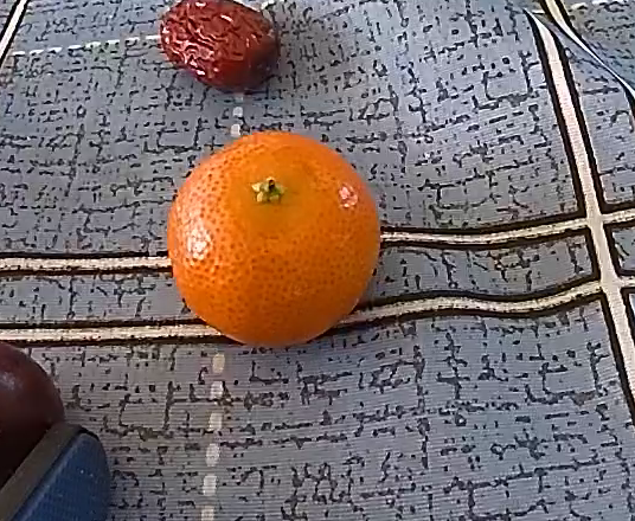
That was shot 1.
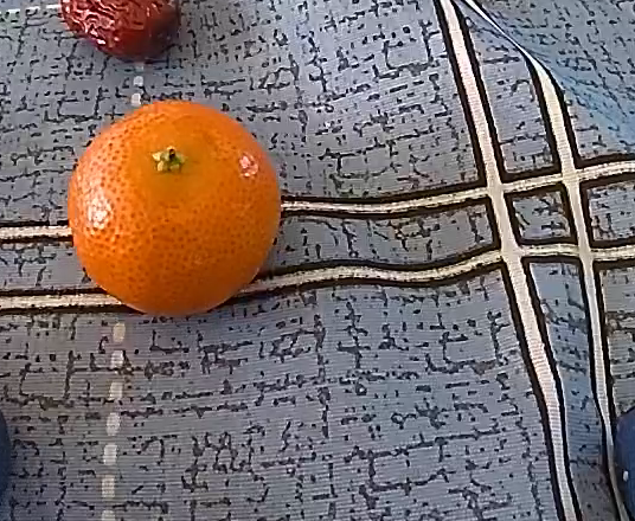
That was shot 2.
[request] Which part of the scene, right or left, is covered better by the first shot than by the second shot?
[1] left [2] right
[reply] 1
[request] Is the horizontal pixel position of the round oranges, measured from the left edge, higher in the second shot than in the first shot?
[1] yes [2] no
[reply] 2
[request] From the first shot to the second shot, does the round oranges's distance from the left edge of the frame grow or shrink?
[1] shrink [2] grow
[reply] 1
